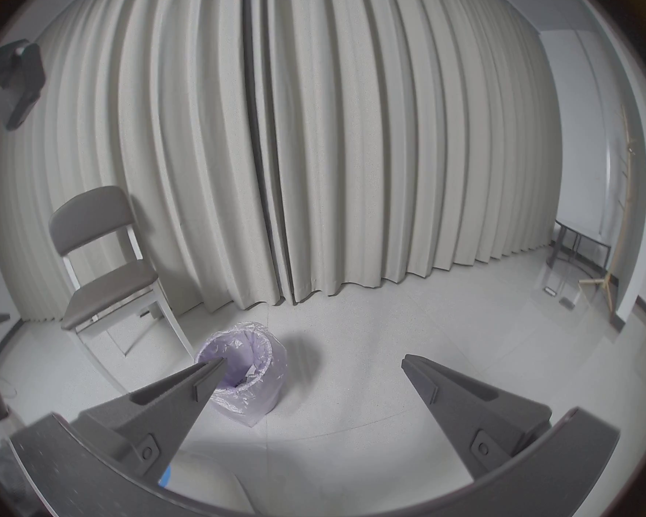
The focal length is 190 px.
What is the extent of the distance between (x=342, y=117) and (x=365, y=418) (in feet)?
3.916

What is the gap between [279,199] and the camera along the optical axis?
0.798m

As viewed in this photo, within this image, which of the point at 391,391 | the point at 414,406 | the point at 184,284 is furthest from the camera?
the point at 184,284

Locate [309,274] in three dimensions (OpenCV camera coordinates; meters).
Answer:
(-0.072, 0.091, 1.035)

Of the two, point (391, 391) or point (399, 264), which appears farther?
point (399, 264)

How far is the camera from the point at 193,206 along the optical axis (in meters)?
0.765

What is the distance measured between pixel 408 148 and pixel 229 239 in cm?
97.6

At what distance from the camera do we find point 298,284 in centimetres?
98.6

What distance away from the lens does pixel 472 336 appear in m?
0.713

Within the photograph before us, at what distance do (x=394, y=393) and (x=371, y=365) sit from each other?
142 millimetres

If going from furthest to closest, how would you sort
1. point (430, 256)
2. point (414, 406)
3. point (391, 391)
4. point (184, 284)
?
point (430, 256), point (184, 284), point (391, 391), point (414, 406)

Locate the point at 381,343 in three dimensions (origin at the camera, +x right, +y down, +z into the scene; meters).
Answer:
(0.255, 0.362, 0.756)

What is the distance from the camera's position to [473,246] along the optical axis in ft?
3.889

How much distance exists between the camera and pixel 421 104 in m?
0.755

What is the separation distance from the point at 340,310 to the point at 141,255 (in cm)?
103.4

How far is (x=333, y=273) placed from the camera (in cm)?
103.1

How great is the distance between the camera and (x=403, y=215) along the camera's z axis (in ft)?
3.134

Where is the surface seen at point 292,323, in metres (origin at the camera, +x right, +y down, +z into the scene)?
(-0.149, 0.324, 0.898)

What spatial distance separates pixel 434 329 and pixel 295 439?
0.744 m

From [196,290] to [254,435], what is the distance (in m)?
0.862

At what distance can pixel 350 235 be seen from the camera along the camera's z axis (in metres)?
1.004

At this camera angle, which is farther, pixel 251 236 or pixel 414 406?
pixel 251 236

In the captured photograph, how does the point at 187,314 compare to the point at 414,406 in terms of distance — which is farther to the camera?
the point at 187,314
